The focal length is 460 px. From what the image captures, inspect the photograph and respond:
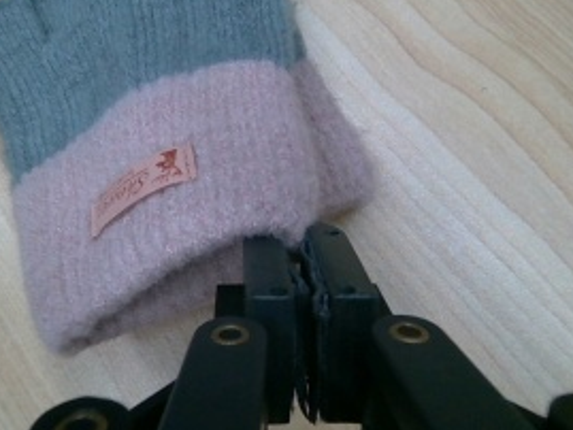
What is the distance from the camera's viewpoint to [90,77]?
141 millimetres

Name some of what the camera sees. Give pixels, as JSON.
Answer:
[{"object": "small orange label", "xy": [148, 188]}, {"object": "pink cuff", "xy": [162, 226]}]

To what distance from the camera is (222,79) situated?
12.9 centimetres

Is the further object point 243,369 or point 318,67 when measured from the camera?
point 318,67

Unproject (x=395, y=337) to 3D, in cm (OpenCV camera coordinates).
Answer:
(1.6, 1.8, 7.0)

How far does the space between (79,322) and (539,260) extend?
13.8 centimetres

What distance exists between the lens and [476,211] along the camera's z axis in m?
0.156

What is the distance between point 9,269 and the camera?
142 mm

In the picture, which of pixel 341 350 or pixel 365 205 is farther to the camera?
pixel 365 205

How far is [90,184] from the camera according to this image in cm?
11.7

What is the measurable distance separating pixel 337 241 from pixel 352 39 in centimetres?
10.0

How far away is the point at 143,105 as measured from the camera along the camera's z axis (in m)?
0.127

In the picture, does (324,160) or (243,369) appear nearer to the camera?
(243,369)

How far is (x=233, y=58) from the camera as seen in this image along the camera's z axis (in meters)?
0.140

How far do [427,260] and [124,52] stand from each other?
11.5 cm

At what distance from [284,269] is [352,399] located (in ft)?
0.081

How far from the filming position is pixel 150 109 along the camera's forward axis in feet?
0.410

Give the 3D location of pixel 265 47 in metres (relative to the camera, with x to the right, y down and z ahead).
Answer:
(-0.007, -0.052, 0.146)
